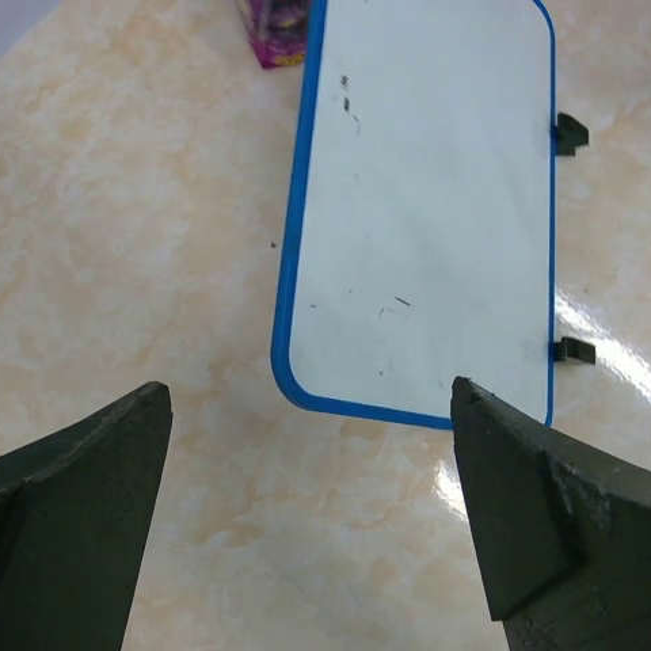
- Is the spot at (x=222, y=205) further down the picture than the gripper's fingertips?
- No.
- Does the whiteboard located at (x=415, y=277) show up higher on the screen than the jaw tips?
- Yes.
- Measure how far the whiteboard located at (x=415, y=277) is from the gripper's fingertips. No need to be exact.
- 12 centimeters.
